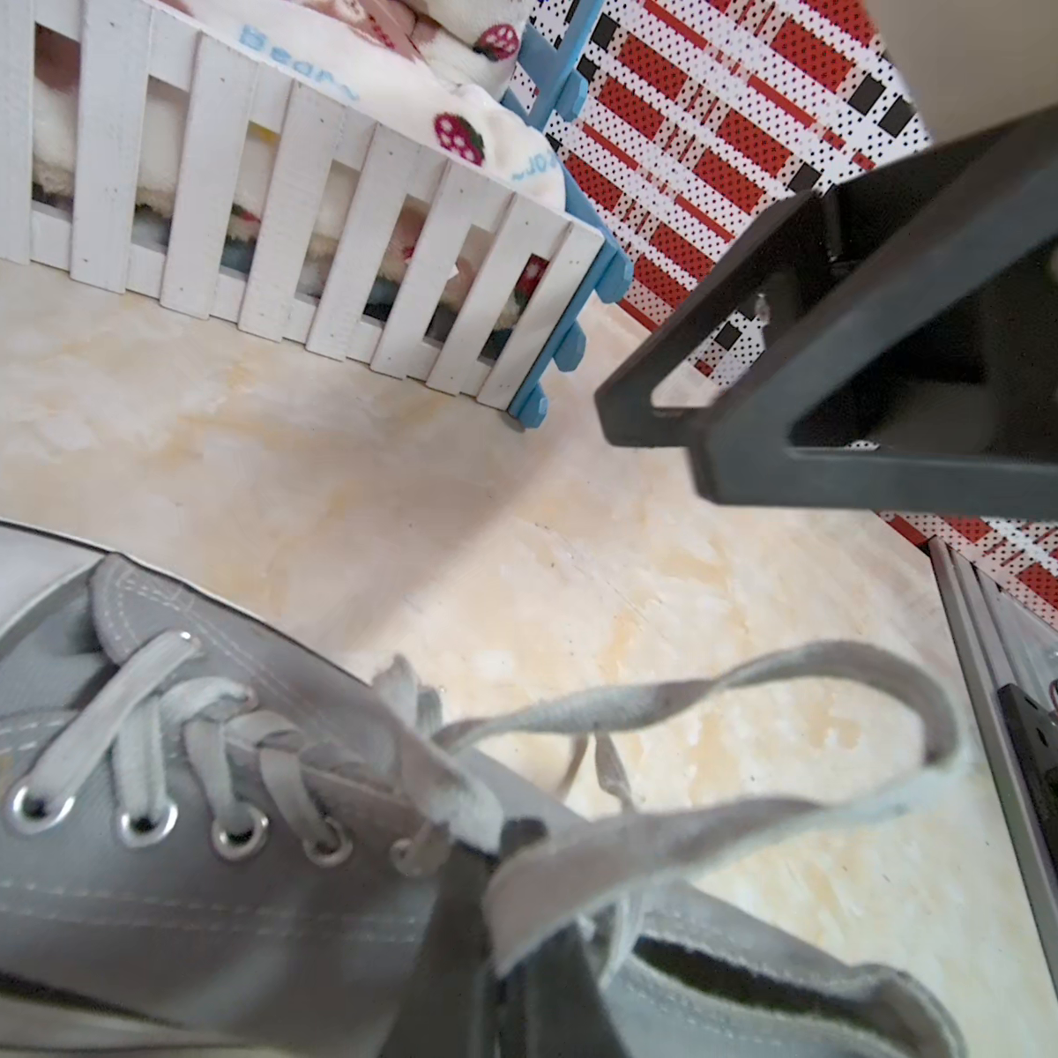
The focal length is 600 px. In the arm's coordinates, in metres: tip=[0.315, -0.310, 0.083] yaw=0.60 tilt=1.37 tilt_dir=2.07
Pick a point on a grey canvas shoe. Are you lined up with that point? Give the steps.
Grey canvas shoe: pixel (24, 806)
Going straight down, the gripper lands at: (425, 924)
Error right in the image ≈ -0.072 m
Error up in the image ≈ 0.007 m
Image right, in the arm's axes = (cos(yaw), sin(yaw)) = (cos(0.60), sin(0.60)) = (0.825, 0.565)
Image up, in the arm's axes = (-sin(yaw), cos(yaw)) = (-0.565, 0.825)
Move = error right × image right + error up × image up = -0.072 × (0.825, 0.565) + 0.007 × (-0.565, 0.825) = (-0.063, -0.035) m
Target = tip + move = (0.315, -0.310) + (-0.063, -0.035) = (0.252, -0.345) m
Length of the move = √((-0.063)² + (-0.035)²) = 0.072 m
Lined up (within 0.02 m)? 0.072 ≥ 0.02, so no
